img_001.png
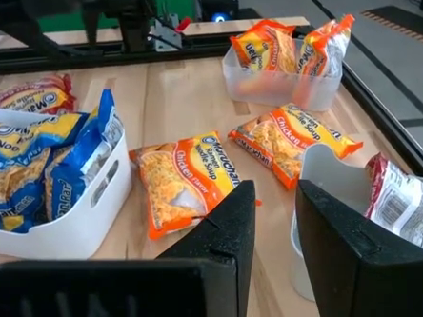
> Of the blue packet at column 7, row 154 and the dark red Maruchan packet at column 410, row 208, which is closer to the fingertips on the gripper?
The dark red Maruchan packet
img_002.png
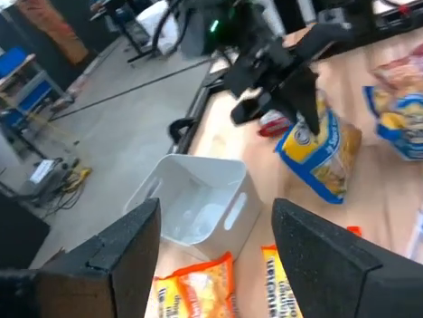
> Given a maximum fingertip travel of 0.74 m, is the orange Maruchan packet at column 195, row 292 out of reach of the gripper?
No
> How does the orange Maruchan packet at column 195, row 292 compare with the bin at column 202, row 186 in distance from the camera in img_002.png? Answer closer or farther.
Closer
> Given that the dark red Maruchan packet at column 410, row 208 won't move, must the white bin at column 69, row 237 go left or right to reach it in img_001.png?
Right
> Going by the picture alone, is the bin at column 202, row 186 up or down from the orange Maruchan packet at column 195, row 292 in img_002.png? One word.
Up
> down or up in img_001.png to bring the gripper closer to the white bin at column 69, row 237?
Down
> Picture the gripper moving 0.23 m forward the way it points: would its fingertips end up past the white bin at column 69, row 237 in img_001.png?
Yes
